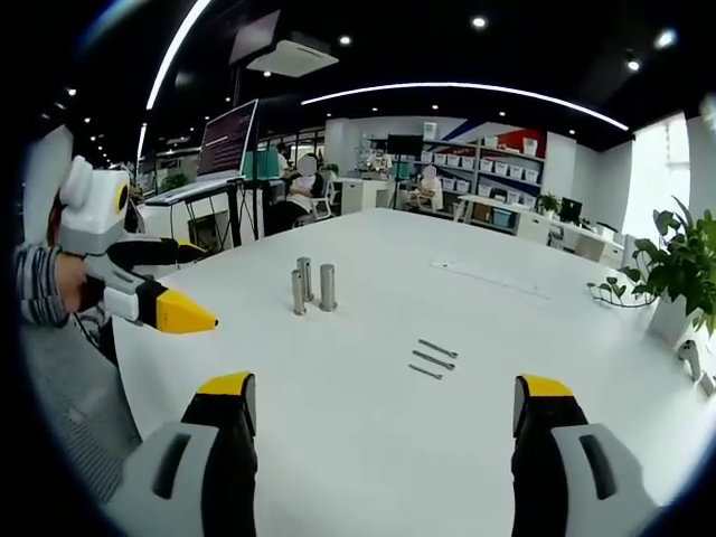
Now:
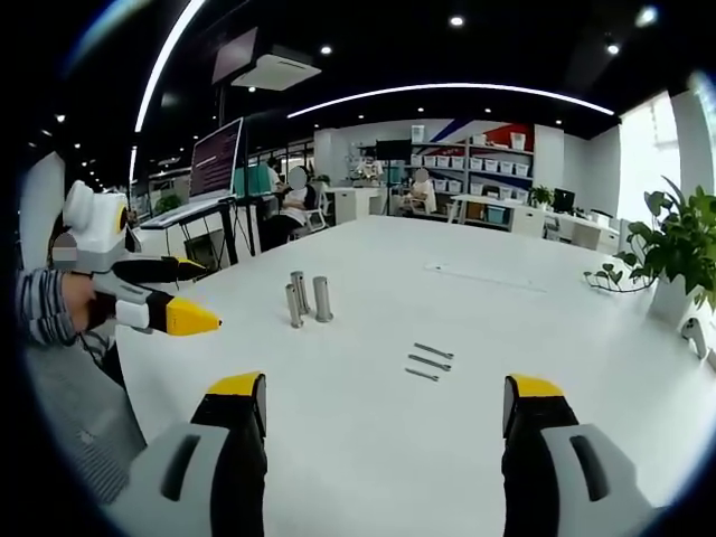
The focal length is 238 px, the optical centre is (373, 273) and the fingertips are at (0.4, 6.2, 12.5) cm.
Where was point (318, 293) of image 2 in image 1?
[324, 281]
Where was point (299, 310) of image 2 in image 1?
[303, 297]
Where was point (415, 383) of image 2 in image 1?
[418, 380]
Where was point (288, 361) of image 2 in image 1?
[289, 350]
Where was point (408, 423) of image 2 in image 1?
[410, 421]
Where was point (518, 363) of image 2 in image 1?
[524, 365]
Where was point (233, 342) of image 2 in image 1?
[233, 328]
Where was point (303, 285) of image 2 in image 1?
[309, 272]
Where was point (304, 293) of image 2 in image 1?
[310, 280]
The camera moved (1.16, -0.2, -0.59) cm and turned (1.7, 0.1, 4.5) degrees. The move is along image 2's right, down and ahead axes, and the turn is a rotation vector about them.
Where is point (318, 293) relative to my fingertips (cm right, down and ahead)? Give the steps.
Same point in image 1: (324, 281)
Lens distortion: small
Corrected for the turn = (324, 281) rotated by (-1.7, -0.1, -4.5) degrees = (325, 292)
Disparity in x = 325 - 318 = 7 px, too small to triangulate
Depth ≈ 32.3 cm
Right of the camera ≈ -7.7 cm
Down from the camera ≈ 2.8 cm
From the fingertips = (right, down, depth) - fingertips = (-7.7, 2.8, 32.3) - (0.4, 6.2, 12.5) = (-8.1, -3.4, 19.8) cm
Between the fingers? no
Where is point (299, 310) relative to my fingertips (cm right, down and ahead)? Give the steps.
Same point in image 1: (303, 297)
Lens distortion: small
Corrected for the turn = (303, 297) rotated by (-1.7, -0.1, -4.5) degrees = (305, 310)
Disparity in x = 305 - 299 = 6 px, too small to triangulate
Depth ≈ 32.3 cm
Right of the camera ≈ -10.6 cm
Down from the camera ≈ 5.2 cm
From the fingertips = (right, down, depth) - fingertips = (-10.6, 5.2, 32.3) - (0.4, 6.2, 12.5) = (-11.0, -1.0, 19.8) cm
Between the fingers? no
